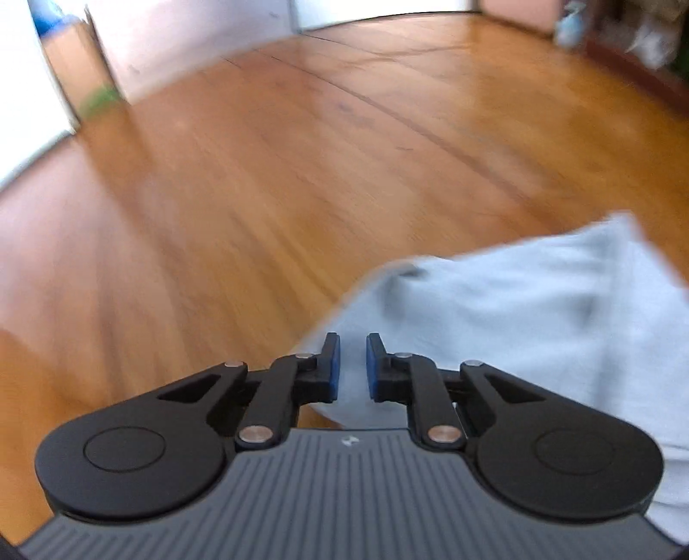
1. Estimate the distance that separates the point at (505, 175) and the point at (224, 378). I need it in centimetres.
The distance is about 26 centimeters.
2. How far is the point at (224, 378) from where the picture was taken in centimetres?
Close to 8 centimeters.
3. Measure the point at (540, 231) to the point at (312, 123), straight line. I need it in centimetres.
It's about 24 centimeters.
4. For this image, determine the depth of the point at (312, 123). I need it in centimetres.
Roughly 31 centimeters from the viewpoint.
5. How far from the camera would you say the point at (373, 297) is in centimetres?
That's 18 centimeters.
6. Which is closest to the camera between the point at (540, 231) and the point at (505, 175)?
The nearer one is the point at (540, 231).
7. What is the depth value of the point at (556, 141) in centimetres?
Approximately 27 centimeters.
8. Depth of the point at (378, 111) from the viewer in centimetres?
Roughly 31 centimeters from the viewpoint.
